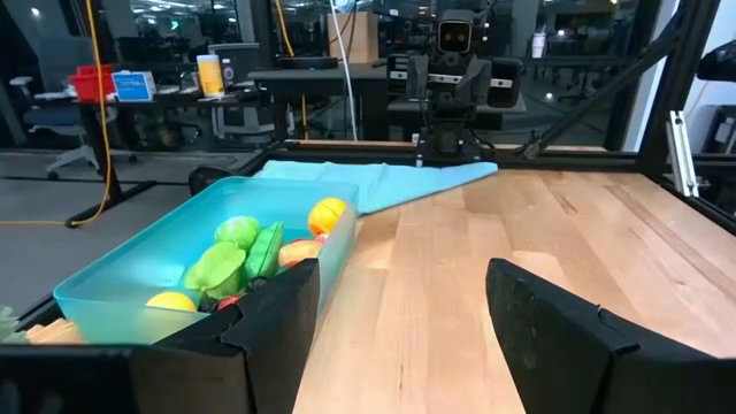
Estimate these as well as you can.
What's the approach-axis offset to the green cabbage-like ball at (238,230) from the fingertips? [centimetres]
28.4

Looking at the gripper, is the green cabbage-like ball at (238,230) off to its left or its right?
left

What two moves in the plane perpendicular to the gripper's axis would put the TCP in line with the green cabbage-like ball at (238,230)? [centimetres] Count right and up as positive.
[-15.9, -10.6]

